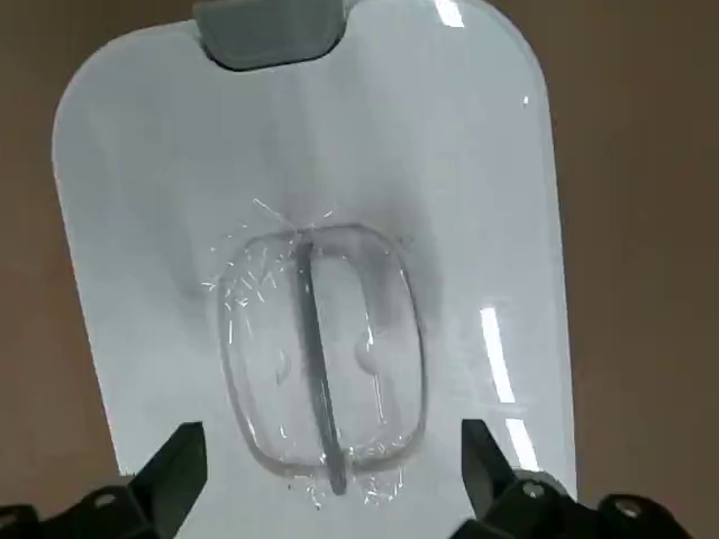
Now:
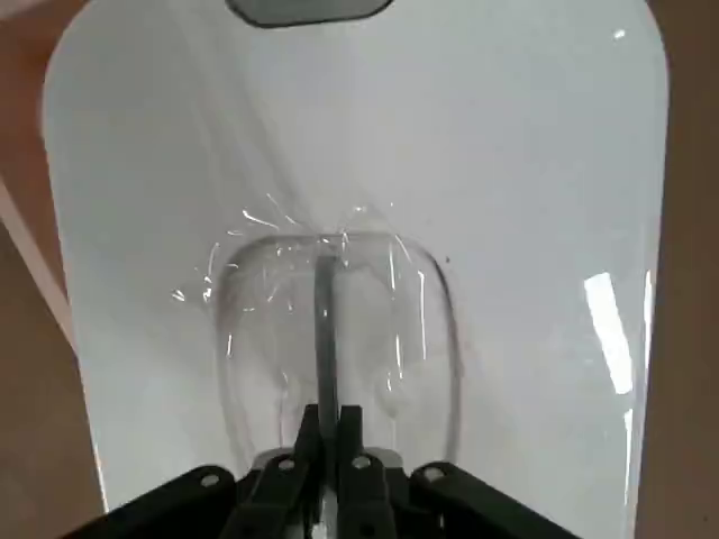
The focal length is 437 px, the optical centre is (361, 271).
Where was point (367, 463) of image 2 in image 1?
on the gripper
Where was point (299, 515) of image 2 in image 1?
on the gripper
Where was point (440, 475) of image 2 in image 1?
on the gripper
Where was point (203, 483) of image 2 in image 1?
on the gripper
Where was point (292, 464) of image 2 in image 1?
on the gripper
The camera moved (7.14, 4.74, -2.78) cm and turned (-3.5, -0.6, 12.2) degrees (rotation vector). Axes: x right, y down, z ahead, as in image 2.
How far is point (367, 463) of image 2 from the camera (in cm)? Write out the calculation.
Same point in image 1: it moves with the camera, so can't triangulate
Estimated depth ≈ 10.7 cm
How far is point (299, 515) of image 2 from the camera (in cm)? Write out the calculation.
Same point in image 1: it moves with the camera, so can't triangulate
Estimated depth ≈ 10.2 cm
